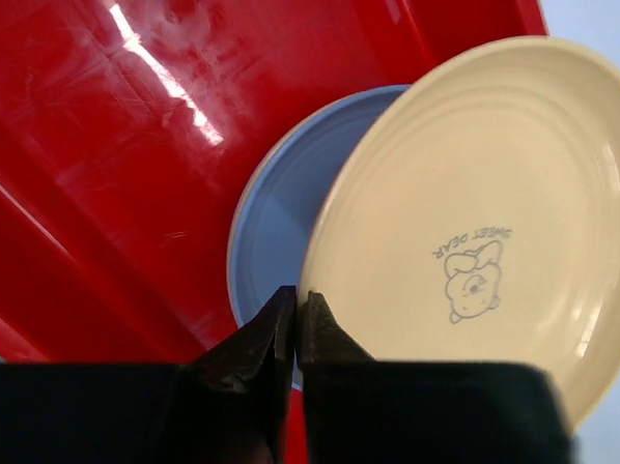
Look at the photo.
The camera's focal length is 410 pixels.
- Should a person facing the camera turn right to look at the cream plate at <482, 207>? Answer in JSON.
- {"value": "no"}
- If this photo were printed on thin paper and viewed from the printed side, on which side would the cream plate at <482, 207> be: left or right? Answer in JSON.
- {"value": "right"}
